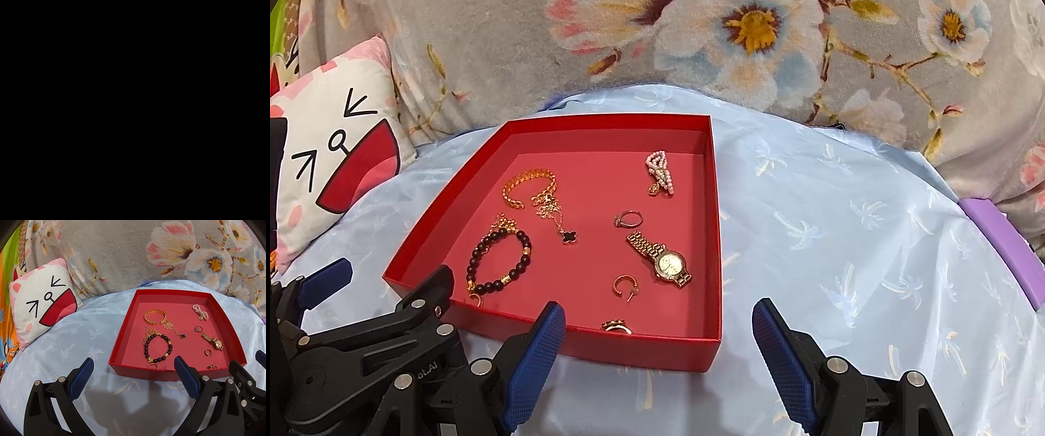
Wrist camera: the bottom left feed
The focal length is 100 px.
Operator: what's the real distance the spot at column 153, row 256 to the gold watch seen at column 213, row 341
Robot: Best guess: 12.5 inches.
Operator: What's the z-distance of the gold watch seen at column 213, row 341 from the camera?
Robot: Close to 6.8 inches.
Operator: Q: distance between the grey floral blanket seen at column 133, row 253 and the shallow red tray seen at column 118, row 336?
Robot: 11.9 inches or so.
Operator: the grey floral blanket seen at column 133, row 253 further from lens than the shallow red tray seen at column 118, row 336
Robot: Yes
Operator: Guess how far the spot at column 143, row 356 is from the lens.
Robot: 7.5 inches.
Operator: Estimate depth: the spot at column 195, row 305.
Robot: Estimated at 10.5 inches.
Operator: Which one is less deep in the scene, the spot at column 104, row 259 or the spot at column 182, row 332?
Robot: Pretty sure it's the spot at column 182, row 332.
